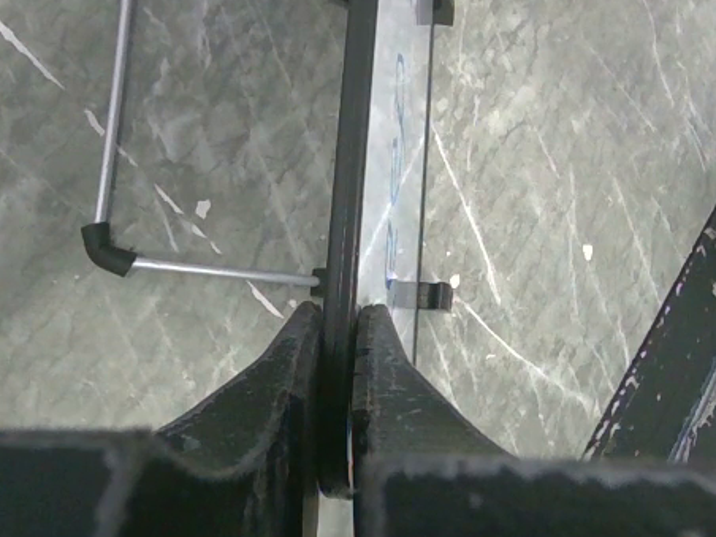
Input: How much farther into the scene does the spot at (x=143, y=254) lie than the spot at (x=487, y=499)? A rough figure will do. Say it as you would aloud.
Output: ten inches
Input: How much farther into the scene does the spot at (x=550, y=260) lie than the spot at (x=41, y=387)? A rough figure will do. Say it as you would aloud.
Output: five inches
